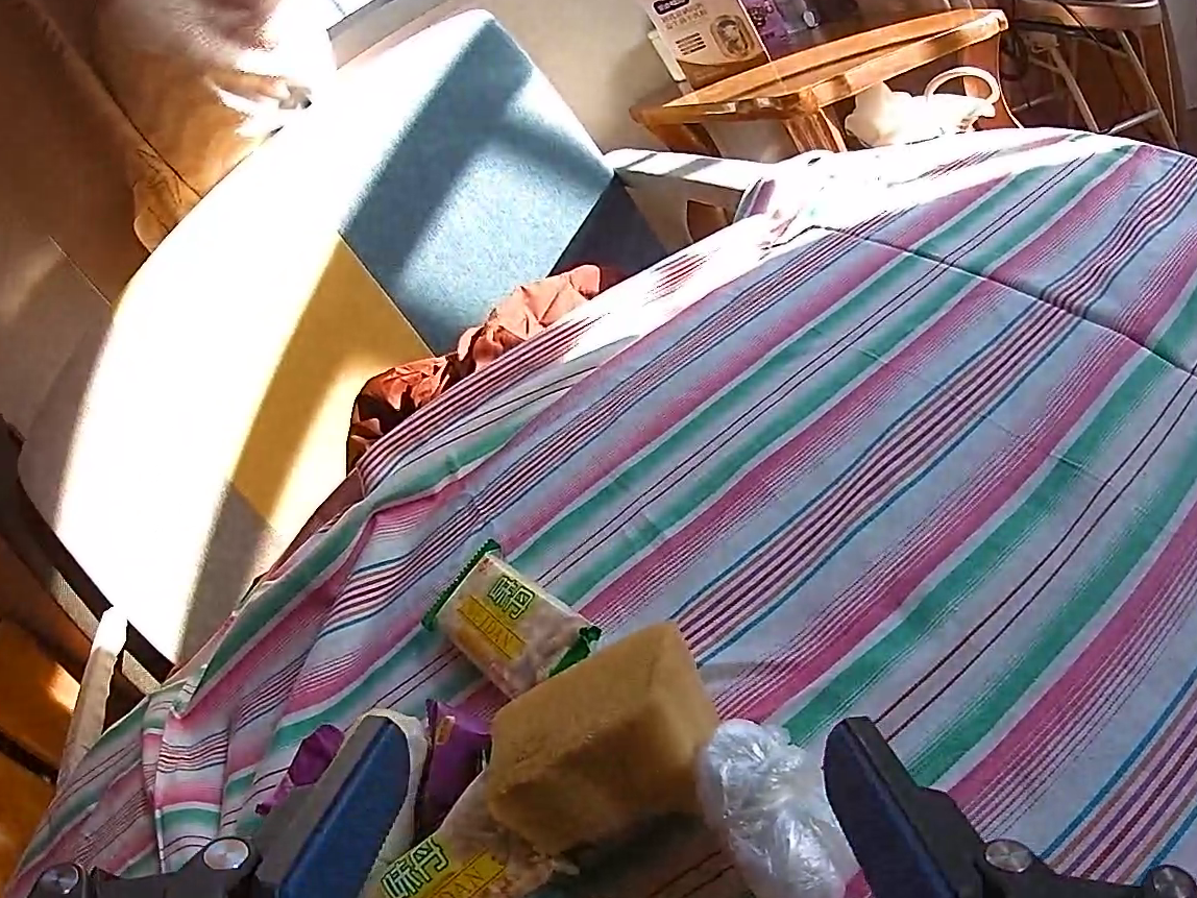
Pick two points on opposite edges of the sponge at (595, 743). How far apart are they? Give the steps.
Actual size ≈ 5.8 cm
Opposite edges: (563, 671), (632, 825)
Size in pixels = sqrt((632 - 563)^2 + (825 - 671)^2) = 169 px
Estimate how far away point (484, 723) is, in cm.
26.8
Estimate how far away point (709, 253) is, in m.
0.50
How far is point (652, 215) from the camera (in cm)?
89.3
